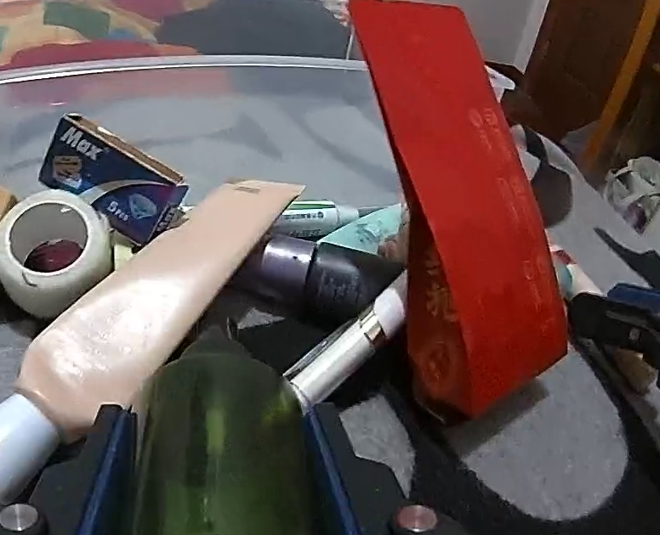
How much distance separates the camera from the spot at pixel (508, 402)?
17cm
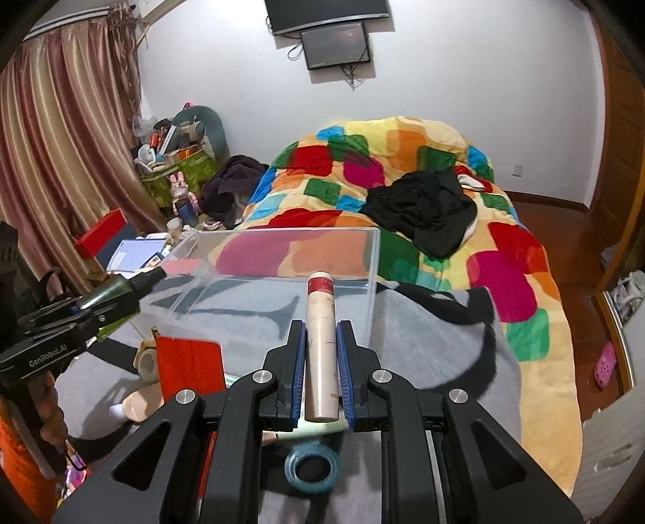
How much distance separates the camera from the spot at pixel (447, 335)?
21cm
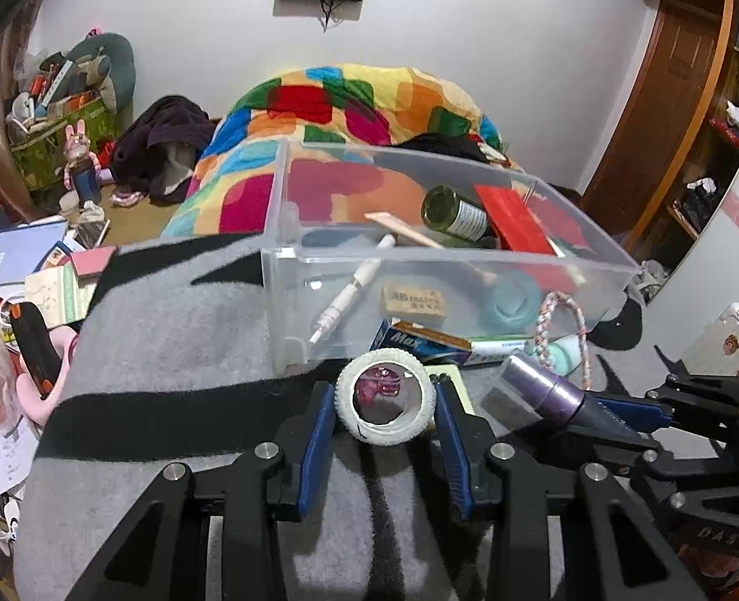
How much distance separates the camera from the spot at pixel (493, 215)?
26cm
